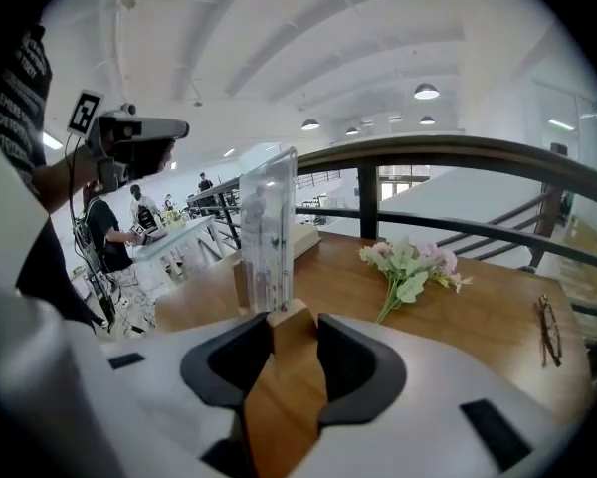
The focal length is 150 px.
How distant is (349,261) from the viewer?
36.8 centimetres

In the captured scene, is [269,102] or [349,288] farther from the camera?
[269,102]

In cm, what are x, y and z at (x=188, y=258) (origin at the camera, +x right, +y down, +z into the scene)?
(-209.6, 37.0, 248.2)

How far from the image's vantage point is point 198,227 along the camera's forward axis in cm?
122.1

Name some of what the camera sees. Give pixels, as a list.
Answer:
- card stand (267, 232)

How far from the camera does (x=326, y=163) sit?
490mm

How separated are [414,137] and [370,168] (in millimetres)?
151

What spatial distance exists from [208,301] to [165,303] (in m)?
0.17

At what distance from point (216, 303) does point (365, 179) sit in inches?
21.42

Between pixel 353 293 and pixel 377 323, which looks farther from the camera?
pixel 353 293

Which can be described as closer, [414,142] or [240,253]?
[414,142]

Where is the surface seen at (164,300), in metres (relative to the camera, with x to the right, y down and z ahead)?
(-0.408, 0.187, 0.348)

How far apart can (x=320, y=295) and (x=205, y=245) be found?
327.2 cm

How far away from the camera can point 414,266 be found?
0.23 m

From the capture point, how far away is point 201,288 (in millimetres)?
383

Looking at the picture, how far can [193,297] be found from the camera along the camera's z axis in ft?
1.15

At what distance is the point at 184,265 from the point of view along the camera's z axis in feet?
7.34

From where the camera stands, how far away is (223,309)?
299 millimetres
